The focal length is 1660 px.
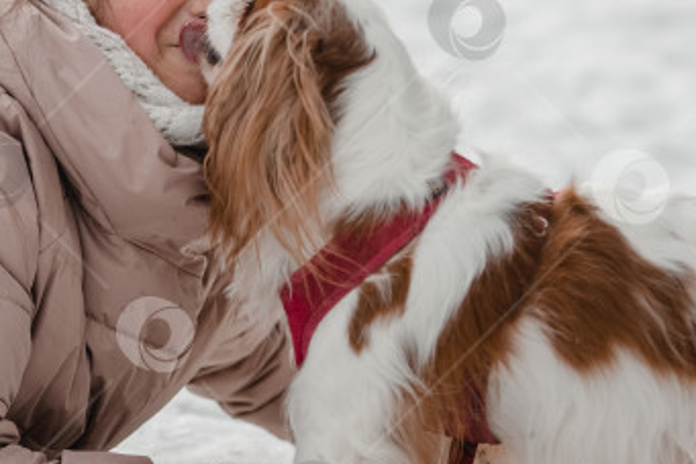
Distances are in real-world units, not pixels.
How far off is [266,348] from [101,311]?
586 millimetres

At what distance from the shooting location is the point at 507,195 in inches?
109

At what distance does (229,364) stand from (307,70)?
994mm

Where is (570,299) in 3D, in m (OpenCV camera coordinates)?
(0.35, 0.11, 2.67)

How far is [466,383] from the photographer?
8.89 feet

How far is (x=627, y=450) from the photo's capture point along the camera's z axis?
2.72 meters

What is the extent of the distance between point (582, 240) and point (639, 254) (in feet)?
0.31

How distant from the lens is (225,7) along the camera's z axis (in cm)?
283

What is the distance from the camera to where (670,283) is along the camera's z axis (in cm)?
267

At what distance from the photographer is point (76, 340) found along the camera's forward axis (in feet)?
9.67

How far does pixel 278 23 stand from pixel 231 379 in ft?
3.52

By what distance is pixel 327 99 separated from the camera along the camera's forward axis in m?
2.75

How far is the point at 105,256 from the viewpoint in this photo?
2.98 m

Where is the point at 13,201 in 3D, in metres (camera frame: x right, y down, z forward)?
(-0.56, -0.05, 2.77)

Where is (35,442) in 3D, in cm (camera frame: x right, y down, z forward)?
(-57, 39, 303)

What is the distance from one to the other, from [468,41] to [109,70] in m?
4.41

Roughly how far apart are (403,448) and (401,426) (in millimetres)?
48

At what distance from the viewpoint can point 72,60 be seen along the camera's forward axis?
9.26 feet
